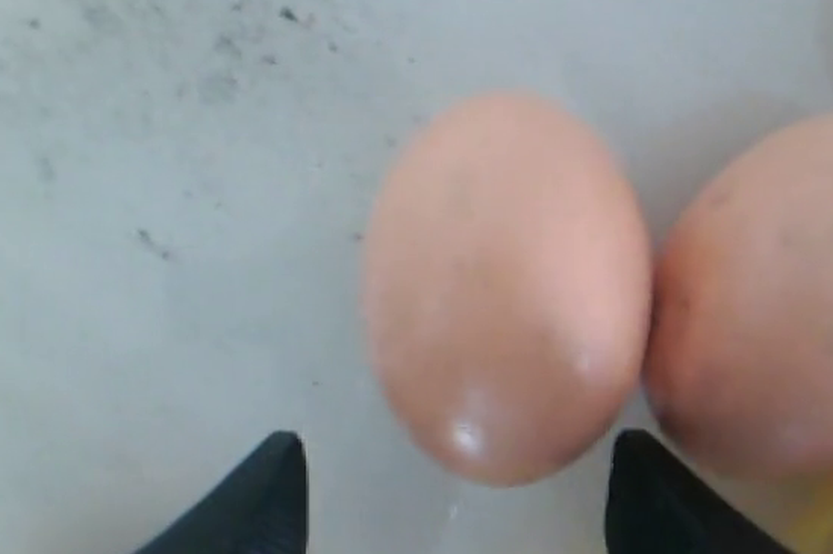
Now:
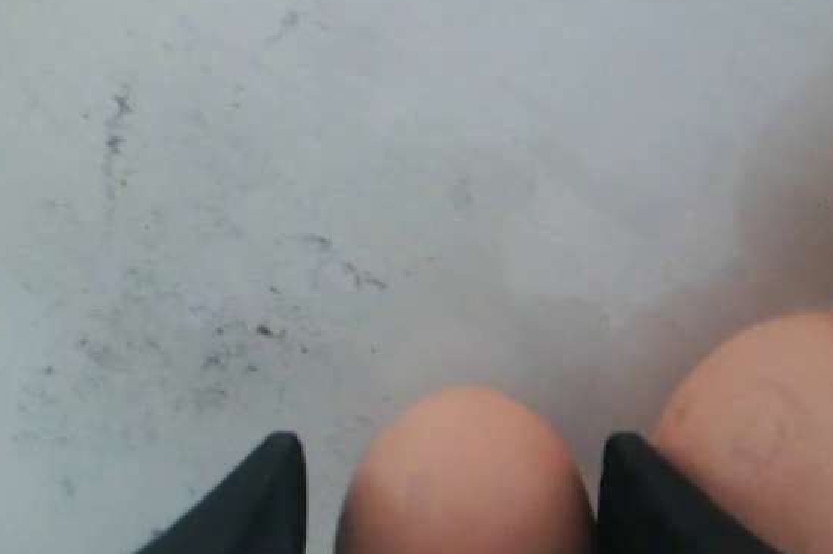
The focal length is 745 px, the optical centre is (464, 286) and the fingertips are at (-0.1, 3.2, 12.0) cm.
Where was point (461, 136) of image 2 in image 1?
out of view
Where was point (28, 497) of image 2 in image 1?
[0, 172]
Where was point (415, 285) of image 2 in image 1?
out of view
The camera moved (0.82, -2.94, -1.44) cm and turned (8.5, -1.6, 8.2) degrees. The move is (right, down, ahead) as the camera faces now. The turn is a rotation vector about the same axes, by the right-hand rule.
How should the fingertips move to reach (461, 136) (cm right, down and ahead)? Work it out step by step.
In image 1: out of view, so can't triangulate
Estimated depth: about 13.6 cm
Right of the camera = (x - centre x) * depth / focal length = (461 - 464) * 13.6 / 745 = -0.1 cm
Down from the camera = (y - centre y) * depth / focal length = (136 - 286) * 13.6 / 745 = -2.7 cm
Offset = (right, down, depth) - fingertips = (-0.1, -2.7, 13.6) - (-0.1, 3.2, 12.0) = (0.0, -5.9, 1.6) cm
Between the fingers? no
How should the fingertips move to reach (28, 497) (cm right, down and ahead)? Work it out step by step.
In image 1: (0, 172)
Lens distortion: small
Corrected for the turn = (0, 172) rotated by (-8.5, 1.6, -8.2) degrees = (27, 348)
Disparity in y = 348 - 497 = -149 px
Pixels from centre = 348 - 286 = 62 px
Depth = (focal length * move down - pixels from centre * move ahead) / disparity = (745 * (-2.94) - 62 * (-1.44)) / (-149) = (-2190.3 - (-89.28)) / (-149) = -2101.02 / (-149) = 14.1 cm
Right of the camera = (x - centre x) * depth / focal length = (28 - 464) * 14.1 / 745 = -8.3 cm
Down from the camera = (y - centre y) * depth / focal length = (497 - 286) * 14.1 / 745 = 4.0 cm
Offset = (right, down, depth) - fingertips = (-8.3, 4.0, 14.1) - (-0.1, 3.2, 12.0) = (-8.2, 0.8, 2.1) cm
Between the fingers? no
